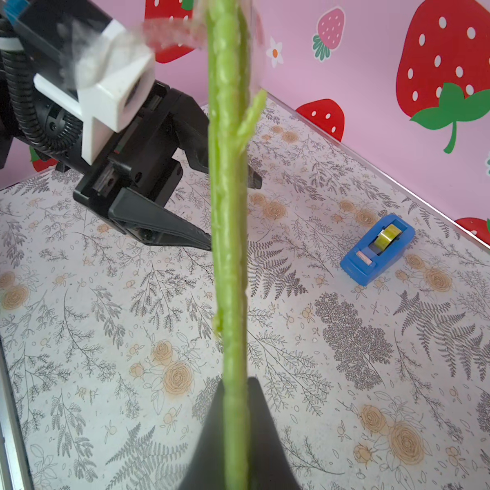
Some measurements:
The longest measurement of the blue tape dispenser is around twelve centimetres.
